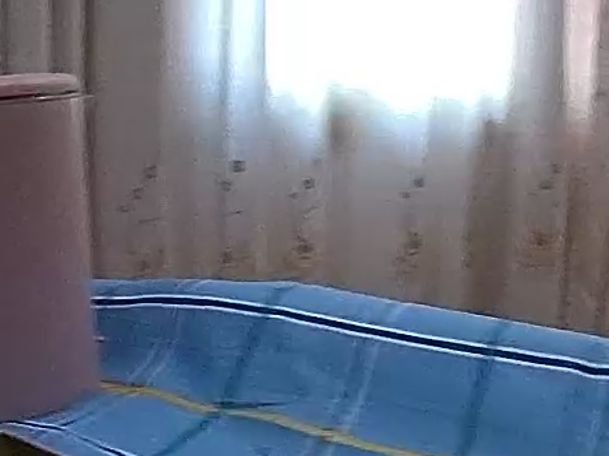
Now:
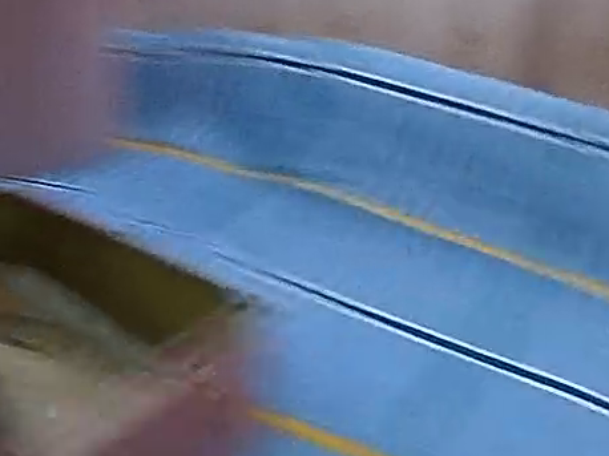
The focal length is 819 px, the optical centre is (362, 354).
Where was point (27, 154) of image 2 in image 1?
[15, 398]
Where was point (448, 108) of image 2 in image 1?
[367, 334]
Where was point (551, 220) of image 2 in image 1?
[465, 423]
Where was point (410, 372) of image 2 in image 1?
out of view
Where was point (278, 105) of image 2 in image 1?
[228, 344]
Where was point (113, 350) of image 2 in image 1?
out of view
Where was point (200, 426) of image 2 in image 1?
out of view
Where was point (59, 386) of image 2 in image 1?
out of view
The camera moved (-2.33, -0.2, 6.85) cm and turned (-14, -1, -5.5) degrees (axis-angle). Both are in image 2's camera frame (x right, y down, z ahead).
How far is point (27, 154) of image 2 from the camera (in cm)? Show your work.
Match in image 1: (15, 398)
Lens distortion: too large to triangulate
Depth by eye: about 41.2 cm
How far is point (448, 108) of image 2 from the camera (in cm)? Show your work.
Match in image 1: (367, 334)
Lens distortion: too large to triangulate
Depth by eye: about 42.1 cm
